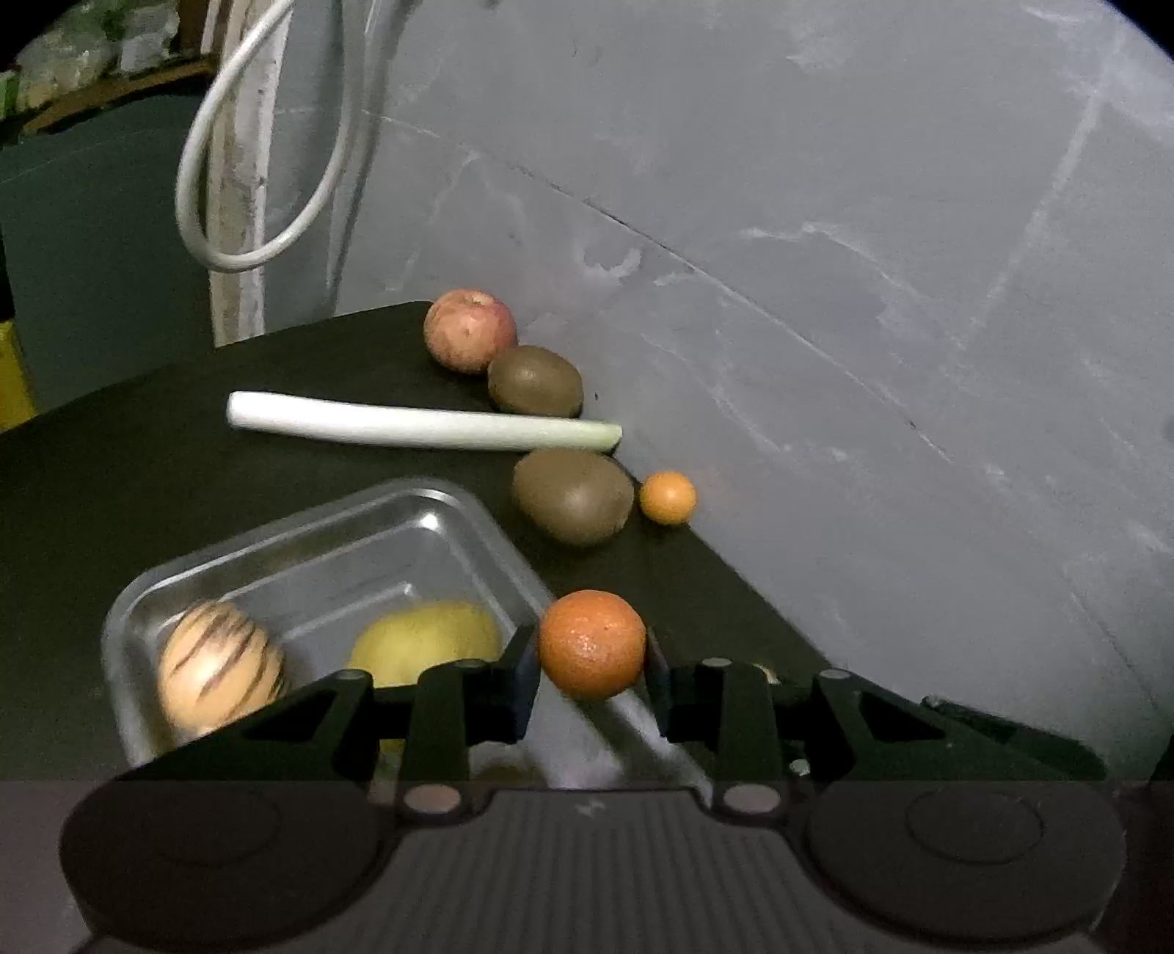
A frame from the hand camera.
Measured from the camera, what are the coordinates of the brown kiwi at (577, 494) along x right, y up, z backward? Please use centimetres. (-1.0, 0.8, -27.7)
